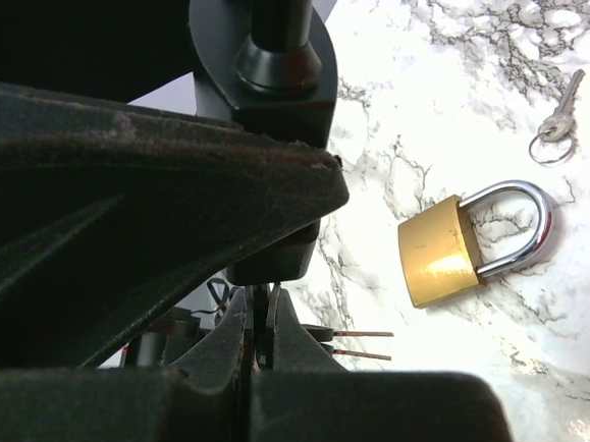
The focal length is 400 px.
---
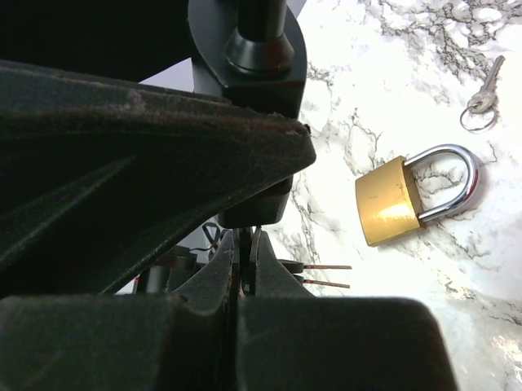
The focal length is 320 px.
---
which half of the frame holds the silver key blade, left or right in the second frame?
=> Right.
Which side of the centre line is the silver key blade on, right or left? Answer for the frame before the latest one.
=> Right.
